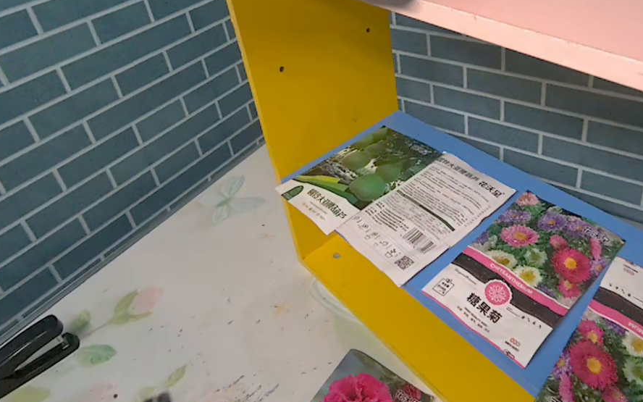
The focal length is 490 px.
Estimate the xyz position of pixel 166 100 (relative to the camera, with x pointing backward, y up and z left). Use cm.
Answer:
(-87.2, 16.4, 25.5)

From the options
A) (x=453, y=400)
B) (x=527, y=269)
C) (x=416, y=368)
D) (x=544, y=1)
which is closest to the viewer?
(x=544, y=1)

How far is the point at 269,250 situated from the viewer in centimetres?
75.8

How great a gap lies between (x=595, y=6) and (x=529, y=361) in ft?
0.874

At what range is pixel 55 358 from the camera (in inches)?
27.19

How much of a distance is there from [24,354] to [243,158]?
1.526 ft

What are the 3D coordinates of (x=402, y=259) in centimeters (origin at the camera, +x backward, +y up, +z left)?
(-49.0, -5.3, -8.4)

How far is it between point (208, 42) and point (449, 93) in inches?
17.30

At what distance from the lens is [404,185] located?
57.4 cm

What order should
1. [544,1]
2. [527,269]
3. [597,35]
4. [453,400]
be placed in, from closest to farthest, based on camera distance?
[597,35] < [544,1] < [527,269] < [453,400]

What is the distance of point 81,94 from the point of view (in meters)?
0.771

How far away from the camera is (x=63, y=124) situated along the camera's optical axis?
2.518 ft

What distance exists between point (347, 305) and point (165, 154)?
44.7 cm

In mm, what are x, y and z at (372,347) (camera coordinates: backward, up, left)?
(-604, -159, -66)

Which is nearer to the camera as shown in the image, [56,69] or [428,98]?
[56,69]

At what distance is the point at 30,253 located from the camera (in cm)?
80.2

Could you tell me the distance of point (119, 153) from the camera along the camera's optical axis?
2.777 feet

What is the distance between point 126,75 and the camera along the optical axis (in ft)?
2.656

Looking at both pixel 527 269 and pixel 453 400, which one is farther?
pixel 453 400

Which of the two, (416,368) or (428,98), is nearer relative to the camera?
(416,368)

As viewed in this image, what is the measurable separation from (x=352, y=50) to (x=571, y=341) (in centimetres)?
39.3

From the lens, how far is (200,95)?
919 millimetres

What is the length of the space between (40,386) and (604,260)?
0.653 meters
